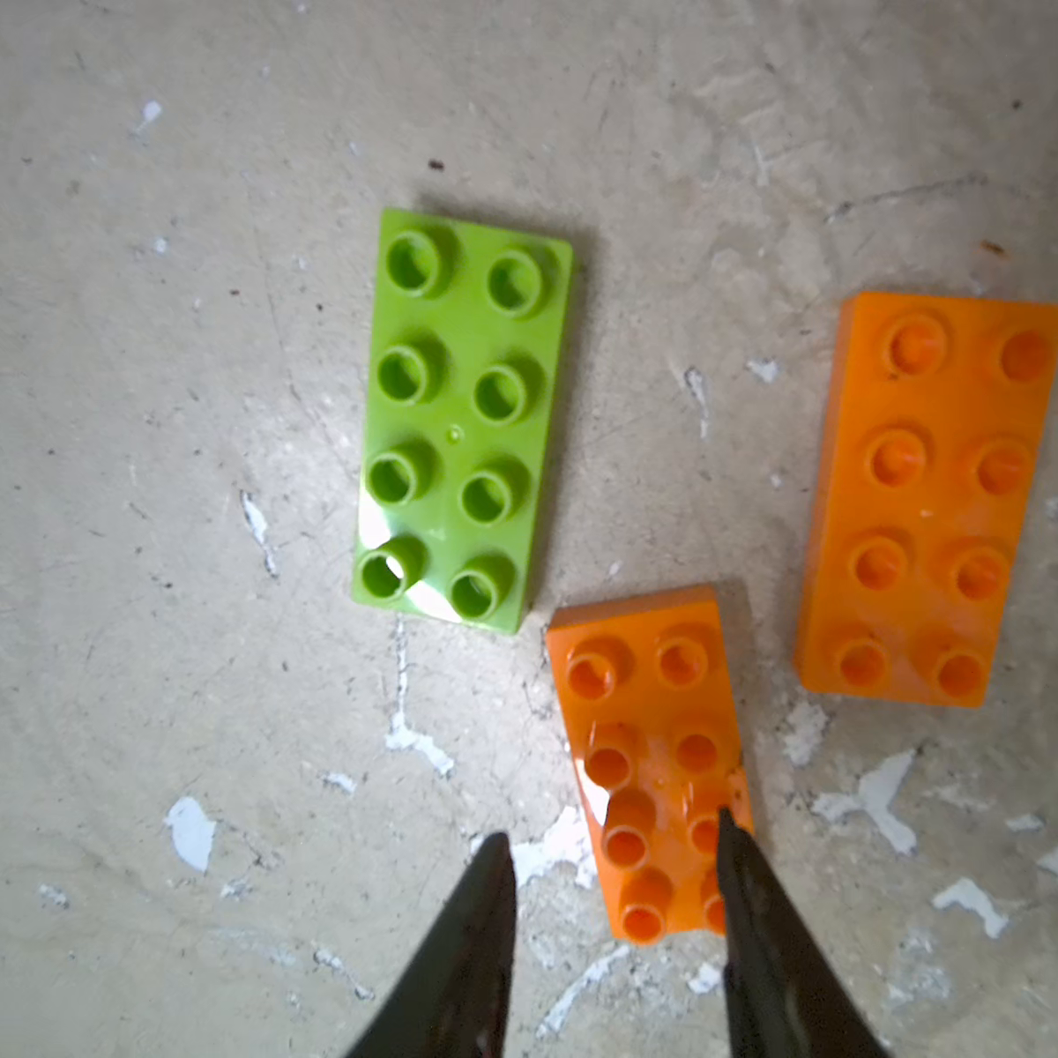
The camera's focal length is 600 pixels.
To bring the orange brick near column 942, row 365 to the middle of the view, should the image content be dragged left or right?
left

After turning the image 90 degrees counterclockwise, is the lime green lego brick near column 471, row 288 below or above the orange brick near column 942, row 365?
below

